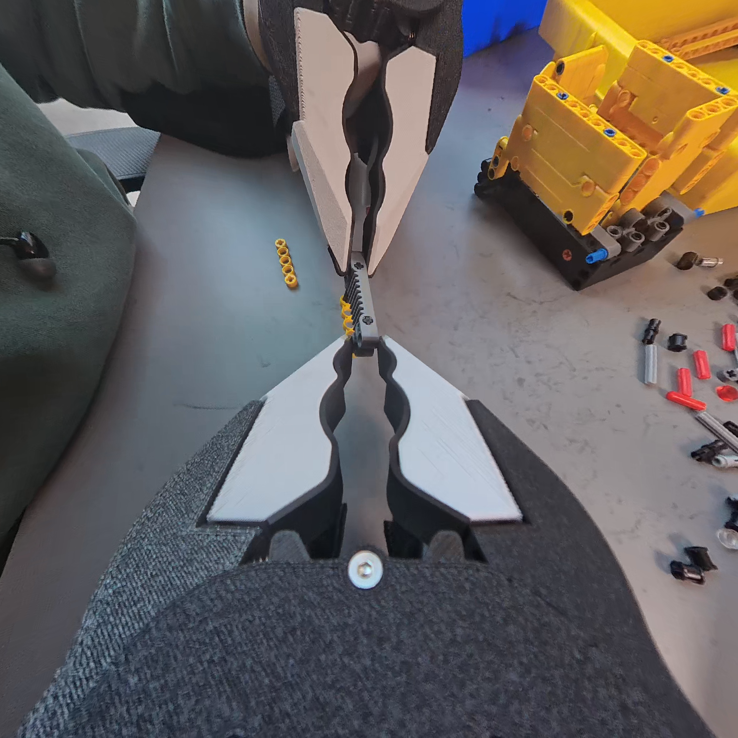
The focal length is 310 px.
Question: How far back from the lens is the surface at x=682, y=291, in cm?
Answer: 18.7

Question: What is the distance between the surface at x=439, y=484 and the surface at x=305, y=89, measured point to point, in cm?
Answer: 16.1

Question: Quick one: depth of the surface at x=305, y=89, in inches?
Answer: 5.1

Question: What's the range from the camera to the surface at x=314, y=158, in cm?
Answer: 13.6

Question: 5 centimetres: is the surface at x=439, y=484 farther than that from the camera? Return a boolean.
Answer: true

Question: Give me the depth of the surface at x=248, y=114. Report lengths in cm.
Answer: 24.4

